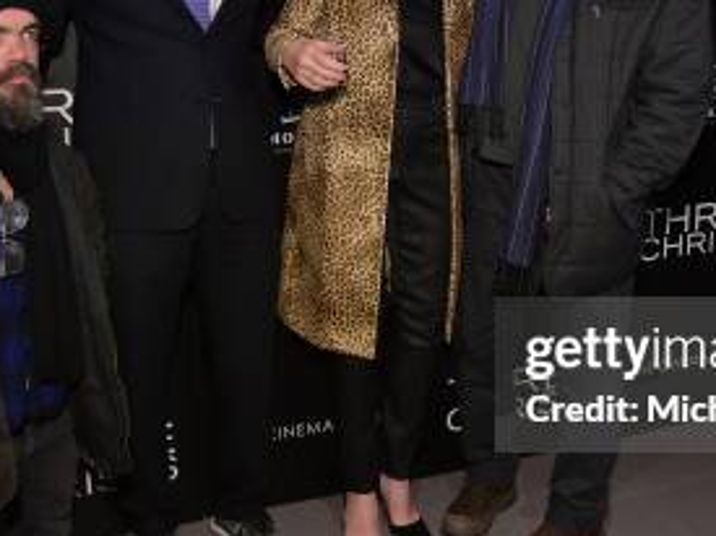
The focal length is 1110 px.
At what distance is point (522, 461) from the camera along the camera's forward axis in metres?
3.79

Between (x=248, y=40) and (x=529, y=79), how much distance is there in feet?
2.33

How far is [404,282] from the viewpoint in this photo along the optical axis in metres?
2.84

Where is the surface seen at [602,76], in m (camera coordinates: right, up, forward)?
(0.57, 0.44, 2.57)

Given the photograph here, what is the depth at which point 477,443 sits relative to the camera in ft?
10.4

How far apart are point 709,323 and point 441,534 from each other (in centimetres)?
143

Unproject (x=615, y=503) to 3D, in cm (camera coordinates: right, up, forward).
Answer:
(79, -72, 346)

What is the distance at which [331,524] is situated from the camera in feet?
11.0

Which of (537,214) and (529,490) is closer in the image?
(537,214)

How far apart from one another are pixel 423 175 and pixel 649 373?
65.3 inches

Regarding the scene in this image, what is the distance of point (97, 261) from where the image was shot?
2450 mm

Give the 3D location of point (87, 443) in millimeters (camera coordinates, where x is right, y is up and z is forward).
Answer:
(-608, -393, 2528)

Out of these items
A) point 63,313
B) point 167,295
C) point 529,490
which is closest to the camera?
point 63,313

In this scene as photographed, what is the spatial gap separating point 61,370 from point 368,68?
0.99m

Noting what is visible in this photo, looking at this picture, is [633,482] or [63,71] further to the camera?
[633,482]

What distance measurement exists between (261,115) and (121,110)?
1.19 ft

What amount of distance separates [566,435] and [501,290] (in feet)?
1.66

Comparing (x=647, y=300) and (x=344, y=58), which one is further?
(x=647, y=300)

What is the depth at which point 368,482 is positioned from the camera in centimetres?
307

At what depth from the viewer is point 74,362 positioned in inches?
94.8

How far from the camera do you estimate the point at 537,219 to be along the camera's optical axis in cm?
266

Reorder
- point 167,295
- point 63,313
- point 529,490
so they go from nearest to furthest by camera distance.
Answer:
1. point 63,313
2. point 167,295
3. point 529,490

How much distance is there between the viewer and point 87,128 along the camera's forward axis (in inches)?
106
